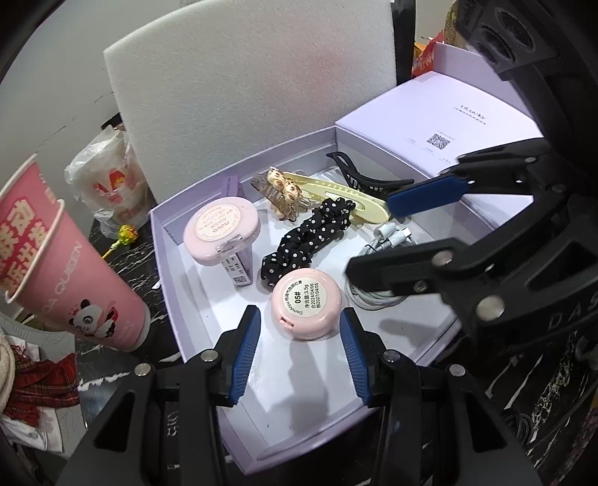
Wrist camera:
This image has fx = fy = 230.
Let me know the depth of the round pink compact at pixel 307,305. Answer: Close to 147 mm.
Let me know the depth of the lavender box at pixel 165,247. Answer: Close to 172 mm.
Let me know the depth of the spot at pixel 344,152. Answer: Close to 244 mm.
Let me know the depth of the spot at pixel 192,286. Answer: Close to 190 mm.
